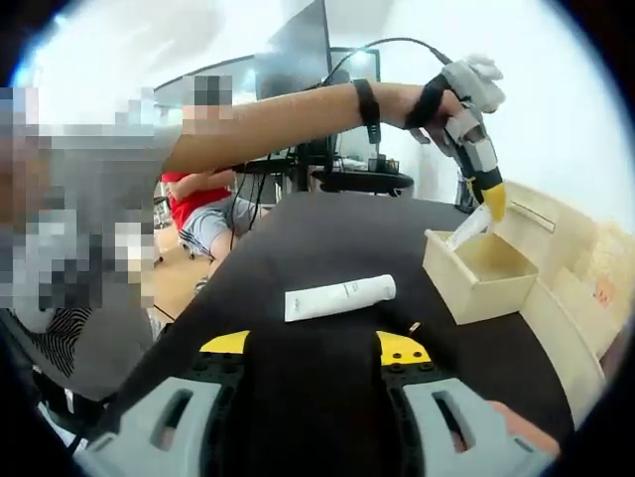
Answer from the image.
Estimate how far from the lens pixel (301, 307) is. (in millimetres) about 197 millimetres
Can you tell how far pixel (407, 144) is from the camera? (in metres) about 1.331 metres
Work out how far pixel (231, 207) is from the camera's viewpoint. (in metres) about 1.012 metres
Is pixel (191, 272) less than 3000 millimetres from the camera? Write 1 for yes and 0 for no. 1
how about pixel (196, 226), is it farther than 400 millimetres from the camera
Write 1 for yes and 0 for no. 1
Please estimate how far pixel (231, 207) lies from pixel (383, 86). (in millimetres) about 981 millimetres
